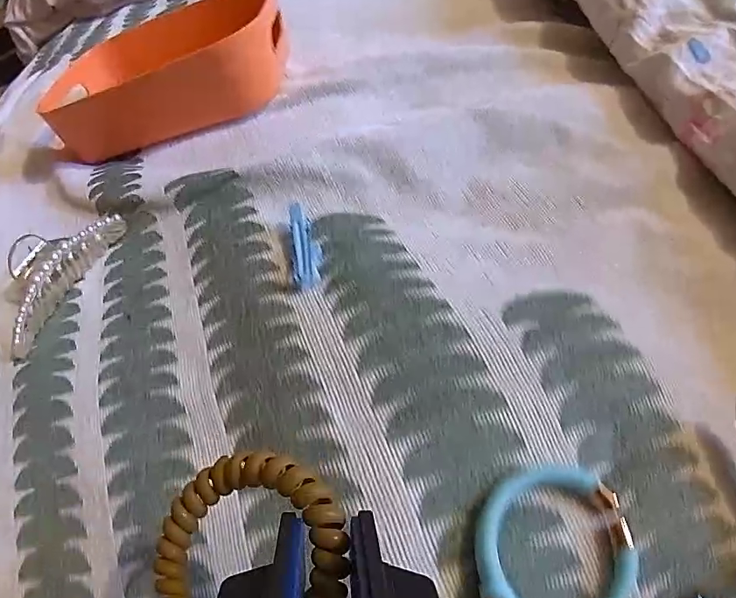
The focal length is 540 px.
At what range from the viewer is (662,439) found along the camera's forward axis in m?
0.185

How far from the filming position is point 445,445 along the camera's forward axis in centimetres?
19.1

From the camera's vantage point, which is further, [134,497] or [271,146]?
[271,146]

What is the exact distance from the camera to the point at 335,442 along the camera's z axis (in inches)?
7.79

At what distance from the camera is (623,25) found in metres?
0.335

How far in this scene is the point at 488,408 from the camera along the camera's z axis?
198mm

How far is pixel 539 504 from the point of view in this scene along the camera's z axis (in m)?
0.174

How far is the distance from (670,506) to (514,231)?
156 mm

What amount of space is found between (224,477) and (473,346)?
0.122 metres

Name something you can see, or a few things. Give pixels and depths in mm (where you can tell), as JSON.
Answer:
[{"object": "blue clip", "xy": [301, 257], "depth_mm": 264}, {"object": "light blue bracelet", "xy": [552, 559]}, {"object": "brown spiral hair tie", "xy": [244, 516]}, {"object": "crumpled quilt", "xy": [725, 8]}]

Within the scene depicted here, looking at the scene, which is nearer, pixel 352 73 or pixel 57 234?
pixel 57 234

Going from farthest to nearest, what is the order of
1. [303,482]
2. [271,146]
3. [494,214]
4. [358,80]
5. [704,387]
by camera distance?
1. [358,80]
2. [271,146]
3. [494,214]
4. [704,387]
5. [303,482]

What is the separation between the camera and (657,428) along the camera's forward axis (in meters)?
0.188

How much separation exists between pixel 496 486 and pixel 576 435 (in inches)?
1.50

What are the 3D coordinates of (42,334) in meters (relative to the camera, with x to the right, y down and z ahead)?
(-0.198, 0.015, 0.289)

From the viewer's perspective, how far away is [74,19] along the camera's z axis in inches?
29.24

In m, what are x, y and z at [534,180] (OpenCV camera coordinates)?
(0.095, -0.070, 0.297)

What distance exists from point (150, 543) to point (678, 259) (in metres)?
0.284
